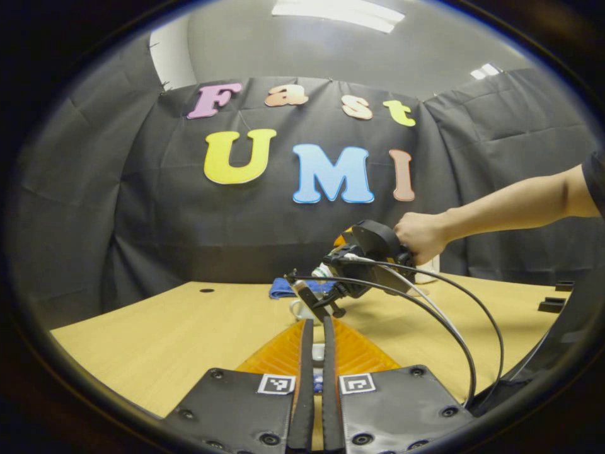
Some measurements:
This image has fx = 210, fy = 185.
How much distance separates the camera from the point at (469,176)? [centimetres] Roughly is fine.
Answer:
I'd say 79 cm.
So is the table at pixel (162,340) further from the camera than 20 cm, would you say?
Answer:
yes
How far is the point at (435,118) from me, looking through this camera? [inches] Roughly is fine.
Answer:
38 in or so.
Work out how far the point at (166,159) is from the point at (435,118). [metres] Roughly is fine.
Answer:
roughly 1.70 m
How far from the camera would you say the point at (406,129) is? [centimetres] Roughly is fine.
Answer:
Close to 100 cm.
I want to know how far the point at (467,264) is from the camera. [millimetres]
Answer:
The camera is 751 mm from the point at (467,264).
